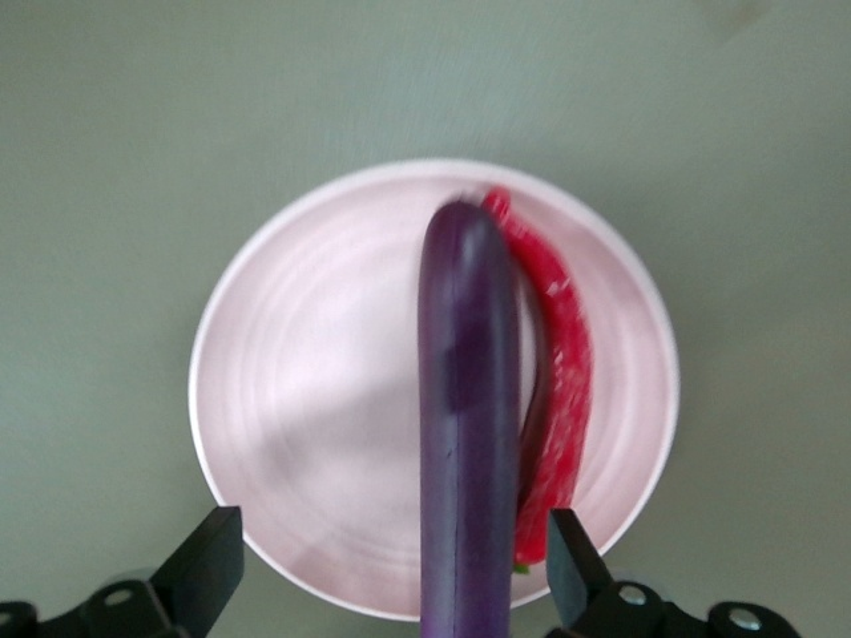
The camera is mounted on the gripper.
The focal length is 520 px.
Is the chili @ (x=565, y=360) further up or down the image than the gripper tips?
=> up
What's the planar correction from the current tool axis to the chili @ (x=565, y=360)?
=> right: 66 mm; up: 43 mm
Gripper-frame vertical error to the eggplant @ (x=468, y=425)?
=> up: 26 mm
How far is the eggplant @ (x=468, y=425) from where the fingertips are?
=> 39 mm
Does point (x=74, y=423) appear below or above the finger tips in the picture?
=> above
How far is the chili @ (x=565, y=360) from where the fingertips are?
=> 93 mm
